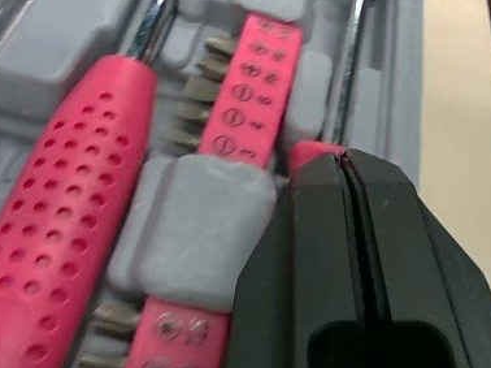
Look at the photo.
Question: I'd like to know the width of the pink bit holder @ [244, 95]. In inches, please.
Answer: Approximately 0.6 in

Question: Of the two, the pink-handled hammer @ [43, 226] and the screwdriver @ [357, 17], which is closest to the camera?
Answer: The pink-handled hammer

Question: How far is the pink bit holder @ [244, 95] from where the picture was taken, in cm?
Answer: Approximately 12.1 cm

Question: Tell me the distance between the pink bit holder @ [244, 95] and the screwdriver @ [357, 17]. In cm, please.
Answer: Approximately 4.7 cm

